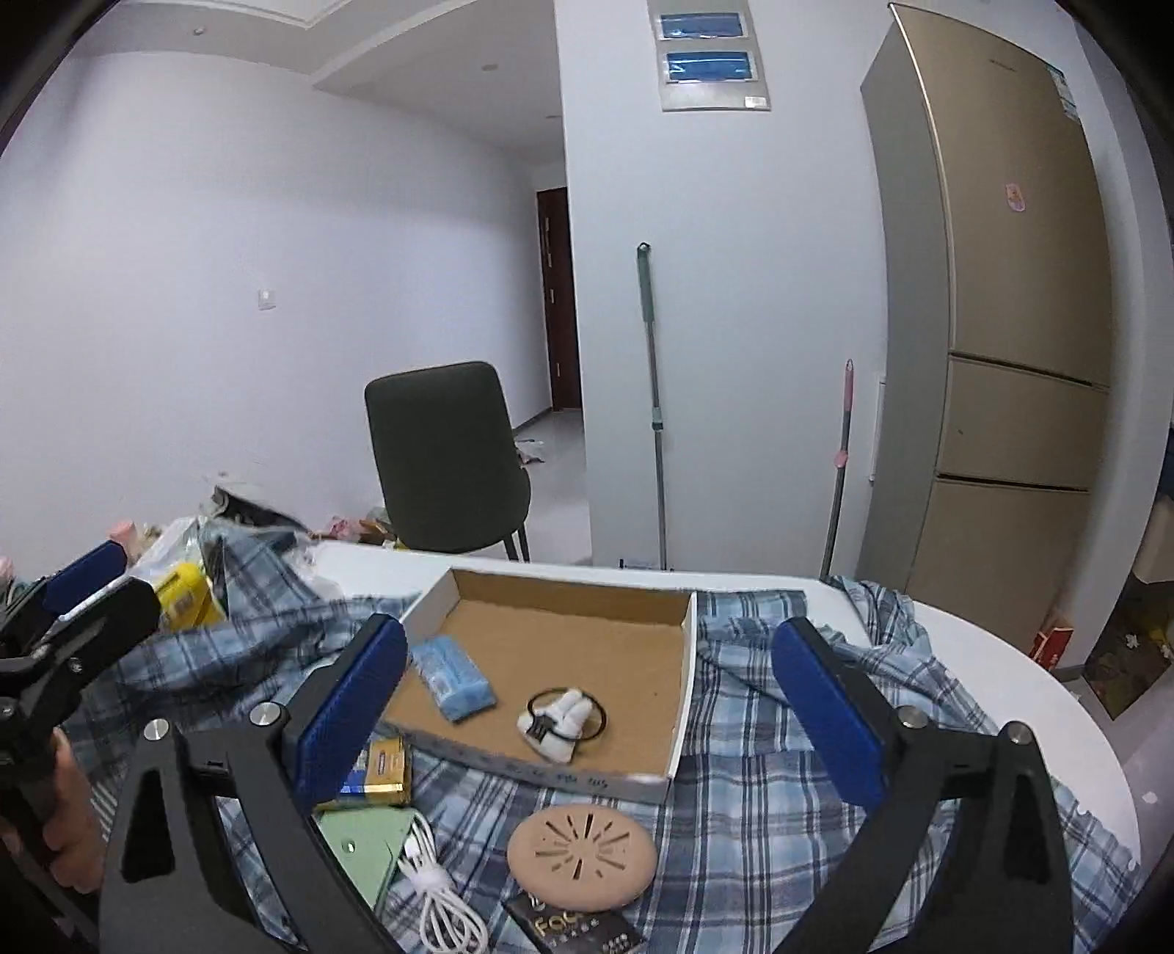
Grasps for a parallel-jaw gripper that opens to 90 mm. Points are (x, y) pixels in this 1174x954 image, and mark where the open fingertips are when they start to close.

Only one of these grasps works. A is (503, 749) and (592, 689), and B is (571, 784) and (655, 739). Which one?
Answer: A

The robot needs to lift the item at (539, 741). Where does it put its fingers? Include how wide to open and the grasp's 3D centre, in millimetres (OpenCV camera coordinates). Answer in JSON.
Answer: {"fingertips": [[515, 749], [594, 703]], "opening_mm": 70, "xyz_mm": [-20, 167, 289]}

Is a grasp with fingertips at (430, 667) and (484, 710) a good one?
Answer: No

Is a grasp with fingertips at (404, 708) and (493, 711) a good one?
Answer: No

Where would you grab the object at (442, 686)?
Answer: [[416, 697], [484, 668]]

